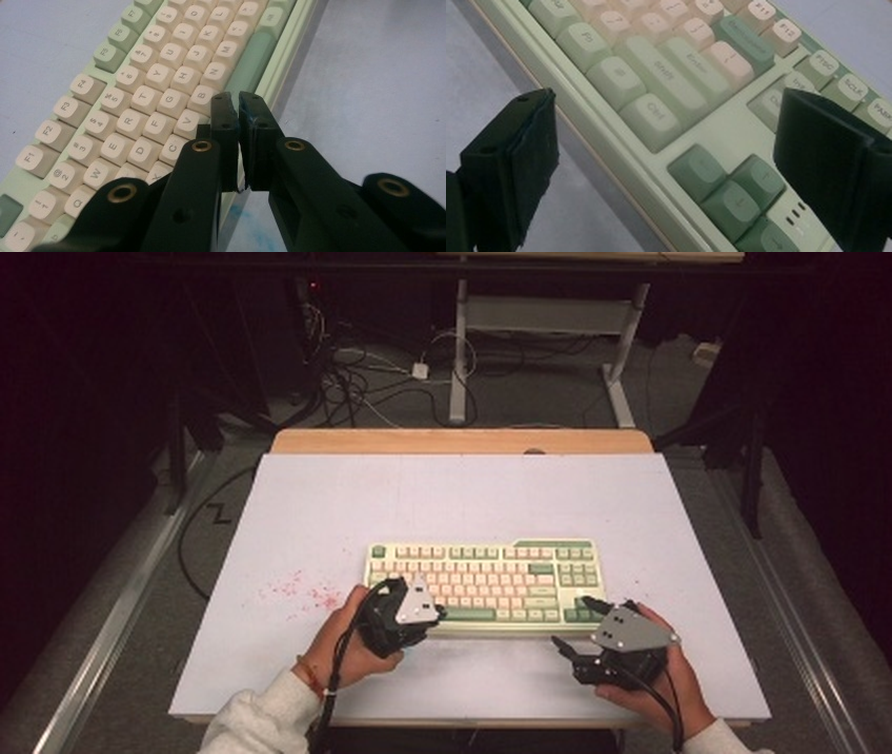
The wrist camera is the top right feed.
I want the depth gap: how far behind the arrow keys at 737,202 is the spot at pixel 474,56?
Answer:
From the camera, the spot at pixel 474,56 is more distant than the arrow keys at 737,202 by 23mm.
Which one is deeper in the image, the spot at pixel 503,164 or the spot at pixel 761,20?
Answer:
Between the spot at pixel 761,20 and the spot at pixel 503,164, the object deeper in the scene is the spot at pixel 761,20.
Guess how far the spot at pixel 638,78 is from the lens.
Answer:
The distance between the camera and the spot at pixel 638,78 comes out to 153mm.
am i right that the spot at pixel 546,110 is further from camera than the spot at pixel 705,188
(Y/N)
Answer:
N
How much distance separates the camera from the spot at pixel 677,25?
Answer:
Judging by eye, the spot at pixel 677,25 is 184mm from the camera.
Estimate the distance that separates the spot at pixel 474,56 and the arrow keys at 737,202.
Answer:
In the real scene, the spot at pixel 474,56 and the arrow keys at 737,202 are separated by 137mm, point to point.
